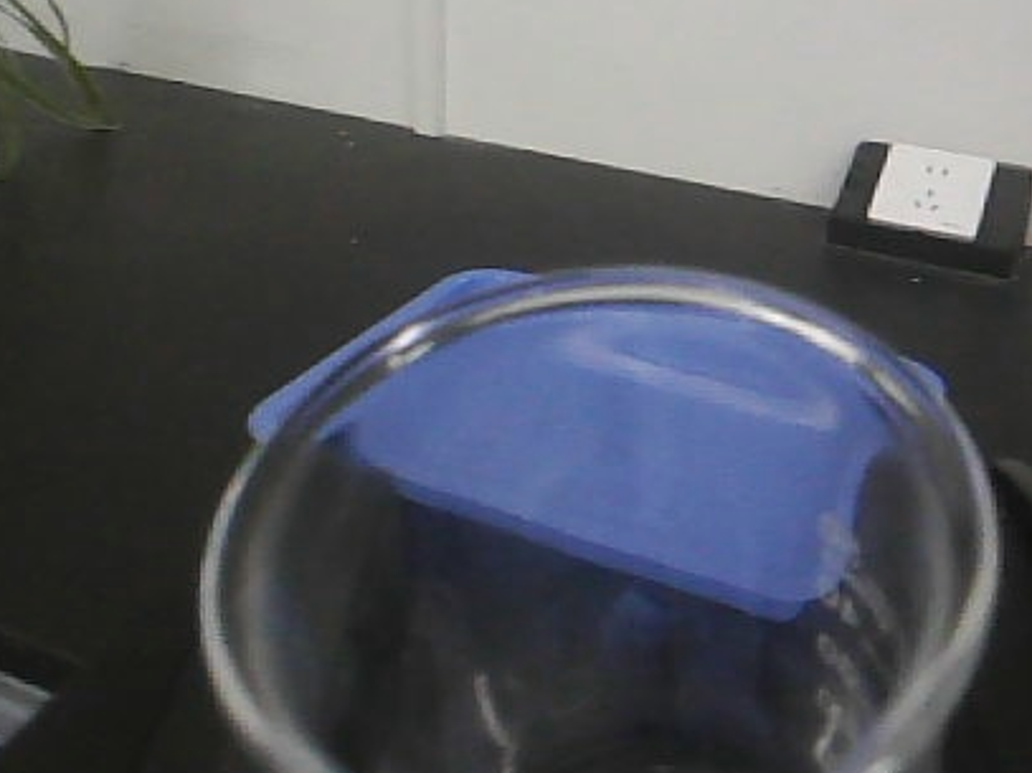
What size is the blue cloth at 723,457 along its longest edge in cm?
I'd say 4cm.
